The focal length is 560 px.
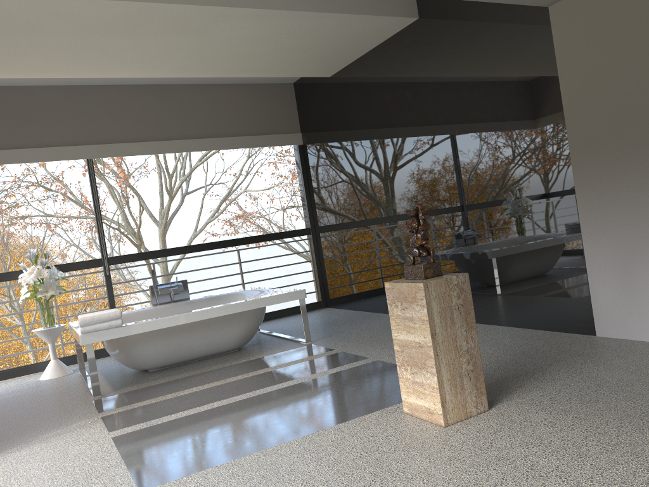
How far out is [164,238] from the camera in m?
19.4

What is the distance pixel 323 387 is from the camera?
3.67m

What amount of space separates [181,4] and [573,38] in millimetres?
2743

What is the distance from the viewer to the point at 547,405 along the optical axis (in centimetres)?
276

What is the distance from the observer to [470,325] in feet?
9.13

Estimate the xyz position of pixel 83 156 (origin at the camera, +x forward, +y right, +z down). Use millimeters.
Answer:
(6139, -2634, -884)

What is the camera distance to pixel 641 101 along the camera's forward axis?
342 cm

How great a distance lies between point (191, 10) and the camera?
13.7 ft

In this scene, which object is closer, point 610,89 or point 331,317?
point 610,89

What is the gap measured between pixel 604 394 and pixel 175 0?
3.71m

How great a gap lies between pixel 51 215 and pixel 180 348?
1602cm

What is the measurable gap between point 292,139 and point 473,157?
124 inches

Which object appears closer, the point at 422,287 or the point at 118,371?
the point at 422,287

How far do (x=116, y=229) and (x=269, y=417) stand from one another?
1507 centimetres

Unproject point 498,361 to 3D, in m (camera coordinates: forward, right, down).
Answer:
(3.66, 1.13, 0.81)

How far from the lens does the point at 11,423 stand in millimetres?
3951

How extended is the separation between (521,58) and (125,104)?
435cm

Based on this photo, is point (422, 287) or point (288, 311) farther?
point (288, 311)

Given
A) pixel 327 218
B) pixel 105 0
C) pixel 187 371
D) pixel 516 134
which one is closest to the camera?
pixel 105 0

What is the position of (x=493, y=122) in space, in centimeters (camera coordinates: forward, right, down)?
(448, 135, -92)

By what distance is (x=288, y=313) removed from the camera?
7.21m

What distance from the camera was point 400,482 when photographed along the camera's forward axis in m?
2.19

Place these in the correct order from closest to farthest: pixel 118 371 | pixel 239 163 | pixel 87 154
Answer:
1. pixel 118 371
2. pixel 87 154
3. pixel 239 163
